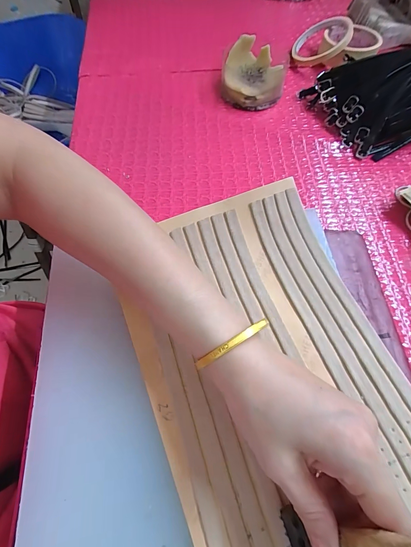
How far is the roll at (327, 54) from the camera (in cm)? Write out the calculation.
Edge pixels: (292, 62), (352, 21)
Physical size ≈ 11.5 cm
Apparent size = √((352 − 292)² + (62 − 21)²) = 73 px
Focal length ≈ 280 px
Distance from the camera = focal length × physical size / apparent size = 280 × 11.5 / 73 = 44.1 cm
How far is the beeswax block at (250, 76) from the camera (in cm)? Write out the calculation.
Edge pixels: (253, 34), (253, 110)
Physical size ≈ 11.3 cm
Apparent size = 110 − 34 = 76 px
Distance from the camera = focal length × physical size / apparent size = 280 × 11.3 / 76 = 41.6 cm
